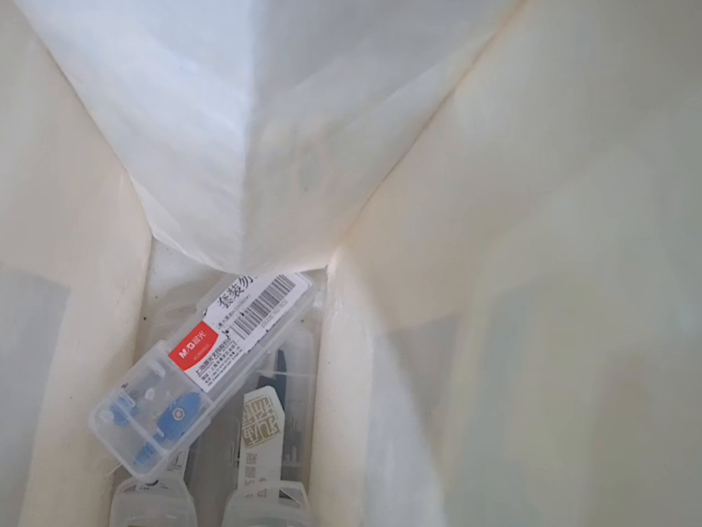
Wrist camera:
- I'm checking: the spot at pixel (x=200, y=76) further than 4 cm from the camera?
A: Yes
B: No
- A: Yes
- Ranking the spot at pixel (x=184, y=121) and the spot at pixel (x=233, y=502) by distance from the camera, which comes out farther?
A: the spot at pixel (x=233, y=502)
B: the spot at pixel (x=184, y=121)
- A: the spot at pixel (x=233, y=502)
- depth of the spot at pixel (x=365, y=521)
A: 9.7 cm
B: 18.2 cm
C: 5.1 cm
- B: 18.2 cm
